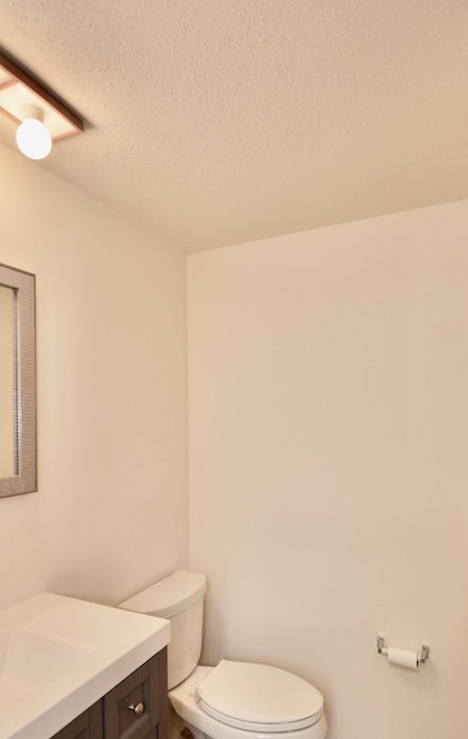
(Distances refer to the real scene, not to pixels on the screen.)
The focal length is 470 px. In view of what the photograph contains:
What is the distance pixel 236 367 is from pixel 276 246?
58 centimetres

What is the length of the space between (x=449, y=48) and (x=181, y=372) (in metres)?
1.53

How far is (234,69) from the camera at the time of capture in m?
1.21

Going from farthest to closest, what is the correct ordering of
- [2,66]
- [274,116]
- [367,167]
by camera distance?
[367,167], [274,116], [2,66]

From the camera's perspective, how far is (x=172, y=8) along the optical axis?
103cm

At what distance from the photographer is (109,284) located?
1.84 metres

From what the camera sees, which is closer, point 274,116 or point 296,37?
point 296,37

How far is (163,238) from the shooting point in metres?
2.21

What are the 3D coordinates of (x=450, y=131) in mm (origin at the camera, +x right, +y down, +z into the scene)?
(630, -685, 1508)

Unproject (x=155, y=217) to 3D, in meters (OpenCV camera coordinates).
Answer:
(-0.33, -0.62, 2.01)

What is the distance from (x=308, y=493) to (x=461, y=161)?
4.41 feet

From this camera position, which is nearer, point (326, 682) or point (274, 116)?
point (274, 116)

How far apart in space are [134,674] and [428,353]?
5.04 feet

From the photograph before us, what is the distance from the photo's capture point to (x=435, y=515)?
6.01 ft

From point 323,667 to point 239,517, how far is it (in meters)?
0.74

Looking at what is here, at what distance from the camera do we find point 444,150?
1.60 meters

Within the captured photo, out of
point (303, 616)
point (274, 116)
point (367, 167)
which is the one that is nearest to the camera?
point (274, 116)

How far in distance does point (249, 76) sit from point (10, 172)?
76 cm

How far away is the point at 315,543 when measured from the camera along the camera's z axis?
2.01 m

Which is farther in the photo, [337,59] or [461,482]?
[461,482]

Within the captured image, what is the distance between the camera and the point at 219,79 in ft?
4.07

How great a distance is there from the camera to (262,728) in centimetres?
147

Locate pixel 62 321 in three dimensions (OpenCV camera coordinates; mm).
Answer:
(-595, -158, 1594)
